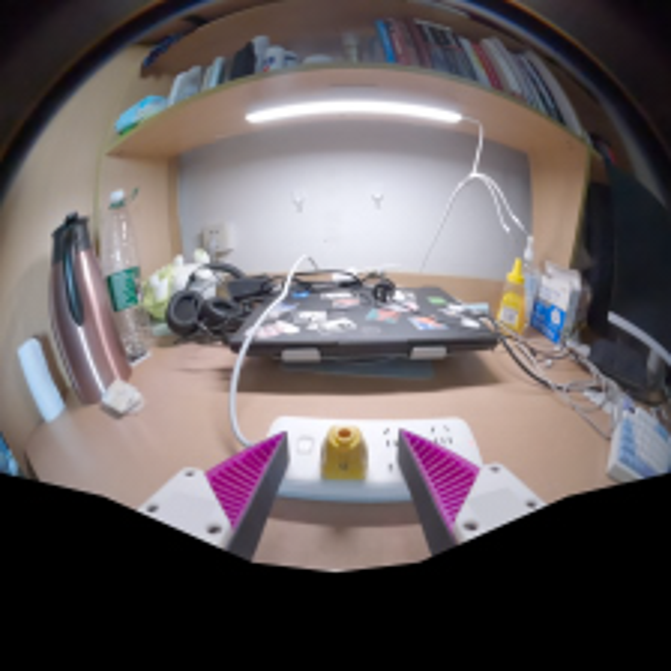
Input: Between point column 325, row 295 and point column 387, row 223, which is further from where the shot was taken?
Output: Point column 387, row 223 is more distant.
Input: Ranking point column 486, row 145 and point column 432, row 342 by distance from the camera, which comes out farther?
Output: Looks like point column 486, row 145.
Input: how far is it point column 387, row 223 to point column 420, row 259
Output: About 14.0 centimeters.
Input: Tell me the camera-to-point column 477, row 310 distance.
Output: Looks like 52.5 centimeters.
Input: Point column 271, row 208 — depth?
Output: I'd say 66.9 centimeters.
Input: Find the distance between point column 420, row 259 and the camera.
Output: Around 70.5 centimeters.
